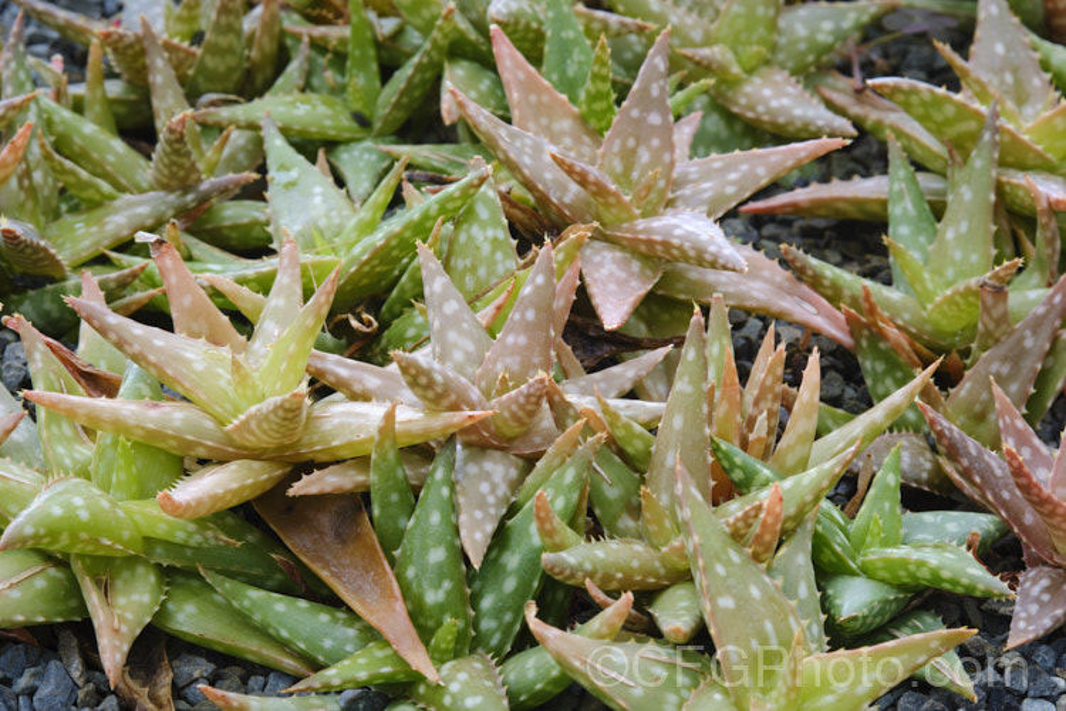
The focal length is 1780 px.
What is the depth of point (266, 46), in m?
0.902
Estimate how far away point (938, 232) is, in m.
0.765
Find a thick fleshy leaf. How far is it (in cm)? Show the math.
Position in the image: (731, 592)
Edges: (680, 467), (771, 691)
Size in the image = sqrt((771 - 680)**2 + (691 - 467)**2) = 242 px
Physical size ~ 7.9 cm
Depth = focal length * physical size / size in the image = 1780 * 7.9 / 242 = 58.1 cm
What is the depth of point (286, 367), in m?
0.633
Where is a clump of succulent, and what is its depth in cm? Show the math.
Position in the image: (641, 192)
Edges: (454, 93), (843, 337)
Size in the image = sqrt((843 - 454)**2 + (337 - 93)**2) = 459 px
Physical size ~ 19.2 cm
Depth = focal length * physical size / size in the image = 1780 * 19.2 / 459 = 74.5 cm
